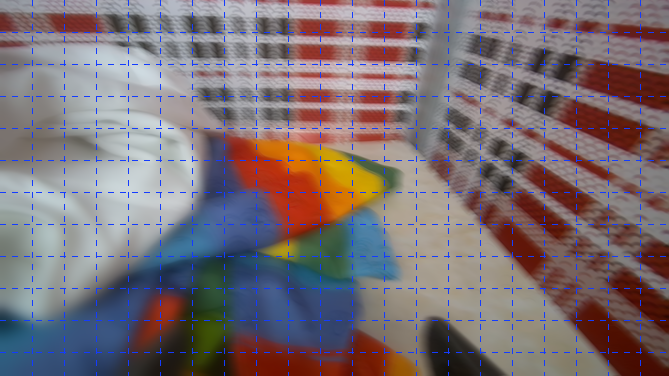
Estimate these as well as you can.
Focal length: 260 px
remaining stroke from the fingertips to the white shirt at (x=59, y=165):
6.2 centimeters
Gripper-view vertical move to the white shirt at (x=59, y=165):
Up
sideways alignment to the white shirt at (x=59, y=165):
Left 12.7 centimeters
